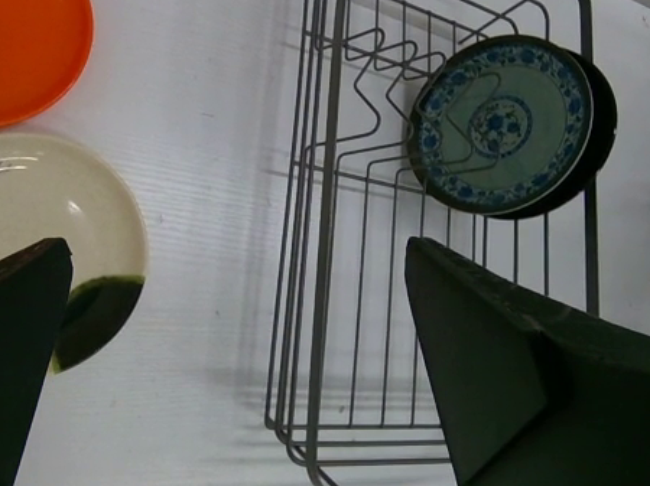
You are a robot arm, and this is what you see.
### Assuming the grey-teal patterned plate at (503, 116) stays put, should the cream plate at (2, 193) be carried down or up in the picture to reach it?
up

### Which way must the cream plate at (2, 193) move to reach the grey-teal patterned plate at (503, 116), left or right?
right

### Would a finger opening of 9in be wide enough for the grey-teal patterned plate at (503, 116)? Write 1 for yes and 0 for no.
1

